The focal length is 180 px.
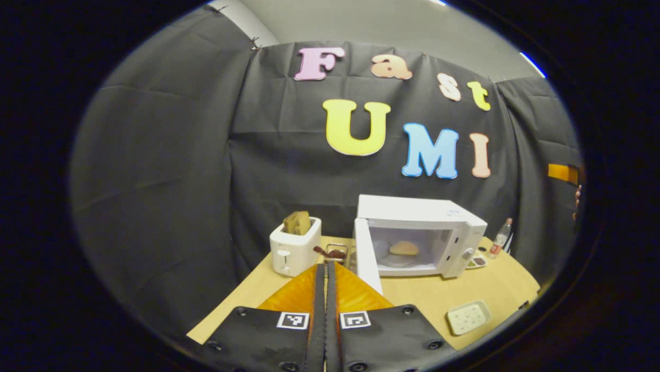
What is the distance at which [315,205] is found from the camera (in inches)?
33.03

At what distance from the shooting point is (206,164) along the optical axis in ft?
2.076

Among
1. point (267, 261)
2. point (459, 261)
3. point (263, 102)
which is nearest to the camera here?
point (459, 261)

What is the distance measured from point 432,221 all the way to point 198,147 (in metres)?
0.929

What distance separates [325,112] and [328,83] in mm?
233

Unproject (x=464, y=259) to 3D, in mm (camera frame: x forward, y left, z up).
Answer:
(399, -454, -278)

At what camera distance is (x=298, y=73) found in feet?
2.661

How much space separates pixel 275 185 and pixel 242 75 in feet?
2.623

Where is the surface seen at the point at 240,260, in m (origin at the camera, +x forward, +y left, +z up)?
(0.881, 0.558, -0.526)

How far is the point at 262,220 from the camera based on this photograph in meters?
0.841

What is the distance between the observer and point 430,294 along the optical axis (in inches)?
15.06

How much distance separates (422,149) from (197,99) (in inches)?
45.05

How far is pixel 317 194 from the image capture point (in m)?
0.834

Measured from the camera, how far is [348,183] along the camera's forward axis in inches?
32.87

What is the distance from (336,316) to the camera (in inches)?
2.58

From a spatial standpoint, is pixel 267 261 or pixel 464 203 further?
pixel 464 203

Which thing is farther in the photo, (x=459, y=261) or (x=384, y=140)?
(x=384, y=140)

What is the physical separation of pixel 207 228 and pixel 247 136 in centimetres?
55.7

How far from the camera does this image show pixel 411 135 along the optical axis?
811 millimetres

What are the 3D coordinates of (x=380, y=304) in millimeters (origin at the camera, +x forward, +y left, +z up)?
(74, -30, -77)

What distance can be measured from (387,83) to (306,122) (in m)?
0.553

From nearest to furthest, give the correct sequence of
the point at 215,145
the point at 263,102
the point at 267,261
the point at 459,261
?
1. the point at 459,261
2. the point at 267,261
3. the point at 215,145
4. the point at 263,102

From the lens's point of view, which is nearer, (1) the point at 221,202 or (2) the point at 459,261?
(2) the point at 459,261
